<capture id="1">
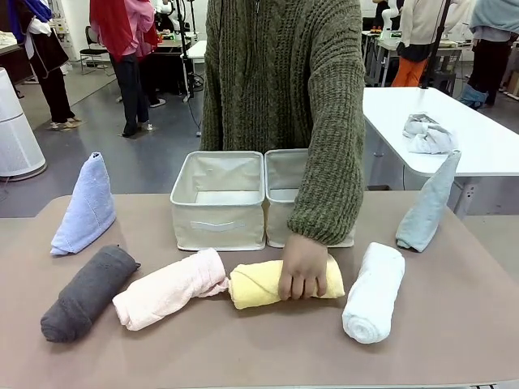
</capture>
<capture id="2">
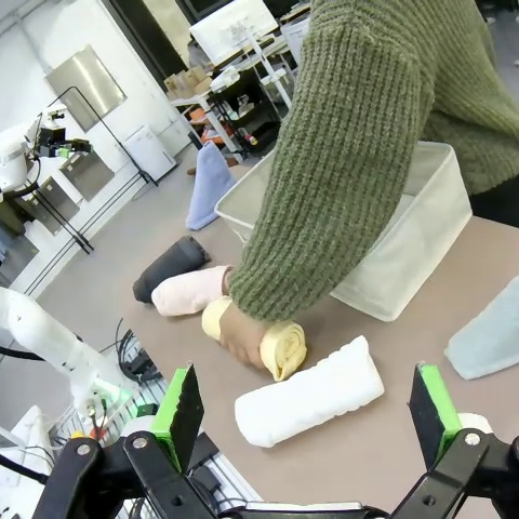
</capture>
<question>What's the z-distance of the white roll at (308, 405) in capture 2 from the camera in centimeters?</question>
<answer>approximately 50.3 centimeters</answer>
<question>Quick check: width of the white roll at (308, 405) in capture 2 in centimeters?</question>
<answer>approximately 8.0 centimeters</answer>
